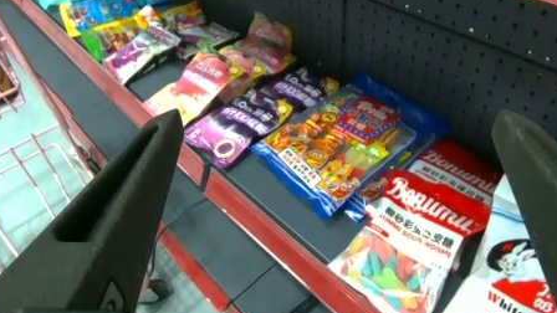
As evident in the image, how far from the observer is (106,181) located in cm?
9.7

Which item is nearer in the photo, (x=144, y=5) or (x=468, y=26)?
(x=468, y=26)

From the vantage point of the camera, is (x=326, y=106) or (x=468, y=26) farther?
(x=326, y=106)

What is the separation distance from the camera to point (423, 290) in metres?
0.44

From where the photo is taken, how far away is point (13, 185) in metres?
1.24

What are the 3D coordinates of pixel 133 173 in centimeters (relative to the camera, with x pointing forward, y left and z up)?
(10.2, 3.5, -0.4)

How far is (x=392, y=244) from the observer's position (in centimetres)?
46.2

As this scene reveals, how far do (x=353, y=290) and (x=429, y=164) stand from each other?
0.21 meters

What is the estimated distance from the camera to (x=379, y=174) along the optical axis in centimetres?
54.4

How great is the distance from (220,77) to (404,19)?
31.6cm

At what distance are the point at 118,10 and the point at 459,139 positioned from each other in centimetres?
78.4

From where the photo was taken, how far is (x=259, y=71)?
73.6 cm

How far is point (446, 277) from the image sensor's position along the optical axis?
453 mm

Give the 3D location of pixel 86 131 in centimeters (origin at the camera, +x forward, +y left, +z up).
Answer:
(121.0, 54.8, 7.5)

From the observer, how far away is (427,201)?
47.3cm

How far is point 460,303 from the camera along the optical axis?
425 mm

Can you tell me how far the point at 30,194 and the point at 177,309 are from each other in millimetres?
577

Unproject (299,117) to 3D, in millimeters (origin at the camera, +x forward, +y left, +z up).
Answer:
(621, -33, 60)

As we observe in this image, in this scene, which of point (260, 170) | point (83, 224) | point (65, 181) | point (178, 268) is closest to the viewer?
point (83, 224)

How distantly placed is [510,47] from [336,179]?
268mm

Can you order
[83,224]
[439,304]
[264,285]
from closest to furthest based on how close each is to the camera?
[83,224], [439,304], [264,285]

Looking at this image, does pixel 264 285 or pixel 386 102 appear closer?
pixel 386 102

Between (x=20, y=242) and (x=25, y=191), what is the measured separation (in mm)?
171
